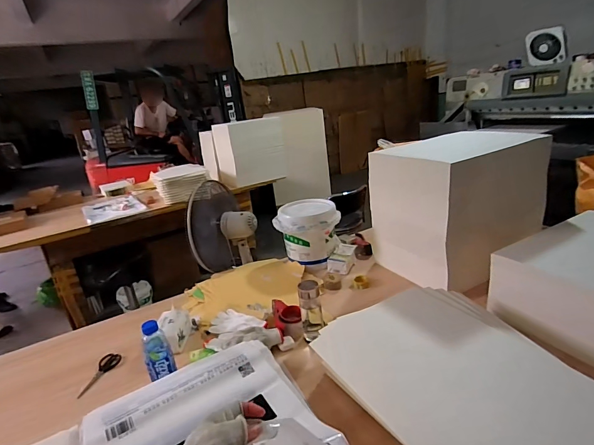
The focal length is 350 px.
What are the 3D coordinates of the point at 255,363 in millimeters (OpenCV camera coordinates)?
(-100, 339, 850)

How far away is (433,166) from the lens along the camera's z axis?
108.1 centimetres

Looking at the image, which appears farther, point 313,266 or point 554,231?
point 313,266

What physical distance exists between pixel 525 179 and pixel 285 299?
0.915 m

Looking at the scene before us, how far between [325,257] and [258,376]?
0.690 m

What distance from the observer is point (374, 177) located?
134.6cm

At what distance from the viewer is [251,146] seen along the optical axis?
273.1 cm

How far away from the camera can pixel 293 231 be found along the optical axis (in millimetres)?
1395

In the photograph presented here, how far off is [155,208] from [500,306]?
2145mm

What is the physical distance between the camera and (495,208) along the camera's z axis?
1.214m

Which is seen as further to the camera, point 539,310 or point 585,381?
point 539,310

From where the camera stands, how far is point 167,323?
107.9 cm

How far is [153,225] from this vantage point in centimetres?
244.1

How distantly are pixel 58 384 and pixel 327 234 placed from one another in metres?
0.990

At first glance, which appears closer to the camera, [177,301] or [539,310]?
[539,310]

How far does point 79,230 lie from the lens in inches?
88.92

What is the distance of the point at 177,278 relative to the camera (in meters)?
2.575

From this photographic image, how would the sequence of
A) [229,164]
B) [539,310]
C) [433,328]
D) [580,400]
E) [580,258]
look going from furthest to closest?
[229,164]
[580,258]
[539,310]
[433,328]
[580,400]

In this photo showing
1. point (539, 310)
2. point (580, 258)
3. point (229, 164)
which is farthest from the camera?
point (229, 164)

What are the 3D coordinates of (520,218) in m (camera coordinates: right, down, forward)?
(0.746, -0.015, 1.192)

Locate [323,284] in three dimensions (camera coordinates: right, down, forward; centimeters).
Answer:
(10.0, 22.9, 131.9)

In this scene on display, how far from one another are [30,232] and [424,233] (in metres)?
2.385

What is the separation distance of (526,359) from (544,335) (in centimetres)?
31.8
